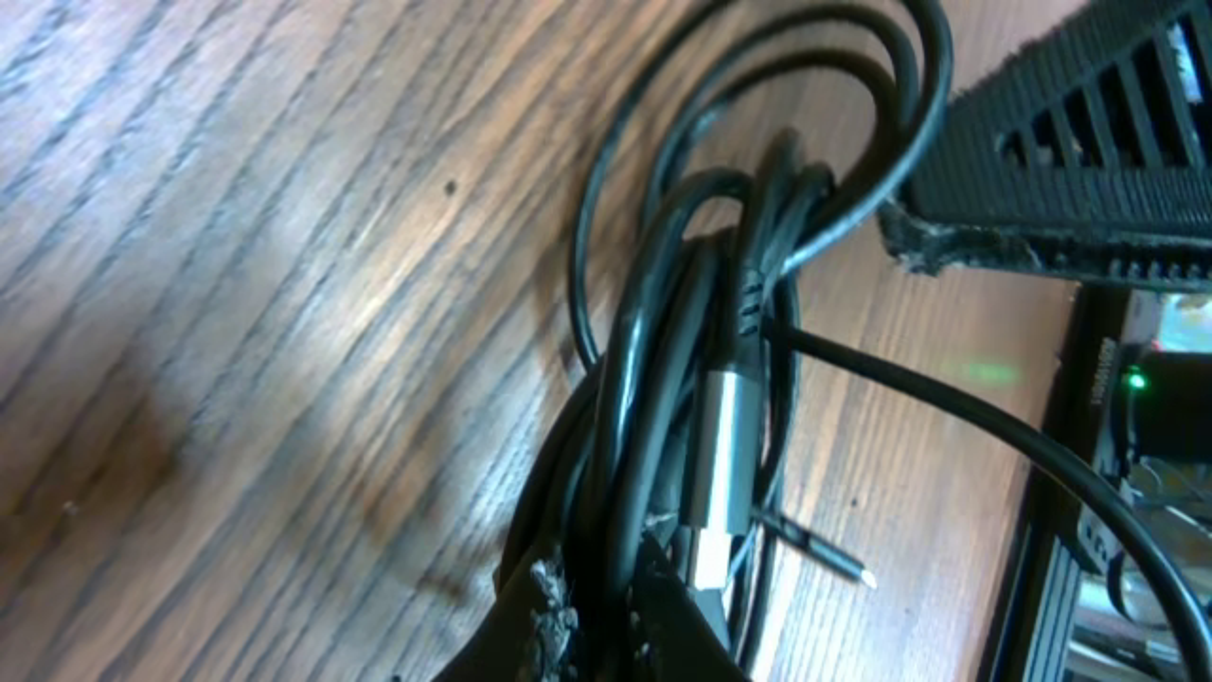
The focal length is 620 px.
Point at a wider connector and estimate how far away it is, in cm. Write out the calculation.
Pixel: (726, 446)
Endpoints: (686, 474), (753, 484)
Size in the image = sqrt((753 - 686)^2 + (484 - 474)^2) = 68 px
Actual size ≈ 1.0 cm
Depth = focal length * actual size / size in the image = 620 * 1.0 / 68 = 9.1 cm
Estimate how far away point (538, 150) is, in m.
0.147
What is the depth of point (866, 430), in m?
0.244
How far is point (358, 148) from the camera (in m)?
0.122
